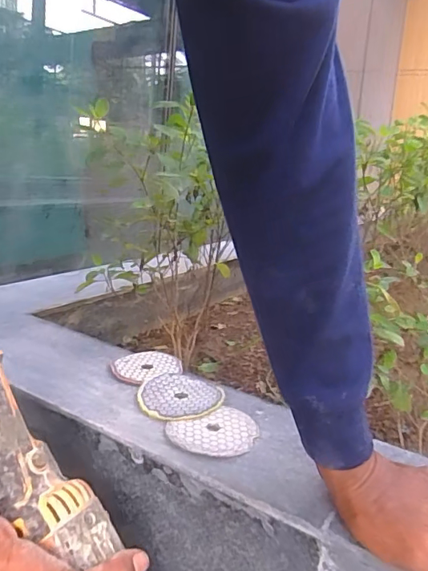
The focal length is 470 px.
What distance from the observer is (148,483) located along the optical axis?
439 millimetres

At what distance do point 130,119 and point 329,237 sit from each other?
1493 millimetres

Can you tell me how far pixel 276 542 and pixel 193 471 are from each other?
0.269ft

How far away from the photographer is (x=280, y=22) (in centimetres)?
23.3

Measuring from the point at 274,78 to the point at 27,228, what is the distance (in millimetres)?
1341

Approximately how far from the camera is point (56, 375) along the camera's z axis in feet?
1.825

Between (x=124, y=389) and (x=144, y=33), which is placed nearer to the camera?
(x=124, y=389)

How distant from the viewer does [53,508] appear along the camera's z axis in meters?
0.356

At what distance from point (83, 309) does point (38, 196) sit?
0.713 m

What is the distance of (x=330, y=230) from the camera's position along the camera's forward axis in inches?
11.26

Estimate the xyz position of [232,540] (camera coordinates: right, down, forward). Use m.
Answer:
(0.016, 0.199, 0.397)

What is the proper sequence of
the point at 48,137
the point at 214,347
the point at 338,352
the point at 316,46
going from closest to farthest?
the point at 316,46 < the point at 338,352 < the point at 214,347 < the point at 48,137

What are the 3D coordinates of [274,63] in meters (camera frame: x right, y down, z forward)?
(0.033, -0.120, 0.243)

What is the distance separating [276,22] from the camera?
234mm

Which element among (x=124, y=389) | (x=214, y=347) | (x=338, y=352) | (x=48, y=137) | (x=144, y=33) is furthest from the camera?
(x=144, y=33)

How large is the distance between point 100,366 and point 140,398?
102 millimetres

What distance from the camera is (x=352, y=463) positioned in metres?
0.340

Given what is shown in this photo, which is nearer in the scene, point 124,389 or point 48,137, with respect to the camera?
point 124,389

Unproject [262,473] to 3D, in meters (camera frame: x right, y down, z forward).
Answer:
(0.041, 0.155, 0.413)

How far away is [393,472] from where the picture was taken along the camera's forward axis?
1.185ft

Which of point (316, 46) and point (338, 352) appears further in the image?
point (338, 352)

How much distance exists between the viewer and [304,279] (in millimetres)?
300

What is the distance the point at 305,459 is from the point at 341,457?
0.100m
